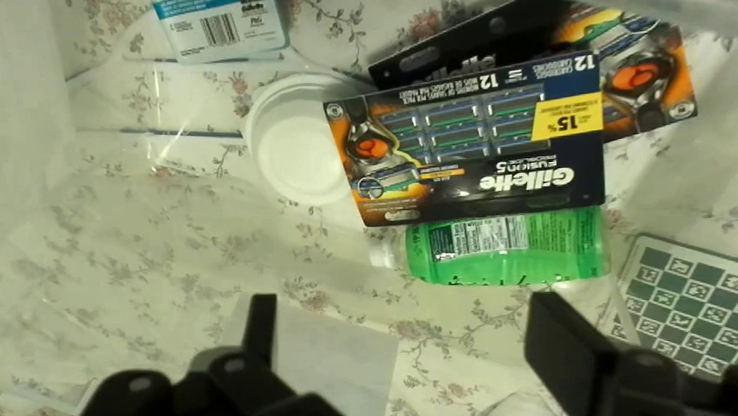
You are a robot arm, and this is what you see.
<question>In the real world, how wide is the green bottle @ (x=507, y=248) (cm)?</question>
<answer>It's about 5.9 cm across.</answer>
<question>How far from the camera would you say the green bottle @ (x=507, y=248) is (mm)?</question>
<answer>That's 479 mm.</answer>
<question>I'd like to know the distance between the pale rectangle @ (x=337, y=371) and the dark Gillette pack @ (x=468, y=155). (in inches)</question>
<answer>approx 9.0 in</answer>
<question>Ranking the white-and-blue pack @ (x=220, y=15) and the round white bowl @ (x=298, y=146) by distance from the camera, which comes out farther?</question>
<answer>the round white bowl</answer>
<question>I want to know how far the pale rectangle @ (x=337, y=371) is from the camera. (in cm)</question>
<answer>Somewhere near 53.0 cm.</answer>
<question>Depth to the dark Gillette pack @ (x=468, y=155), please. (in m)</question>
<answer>0.444 m from the camera.</answer>
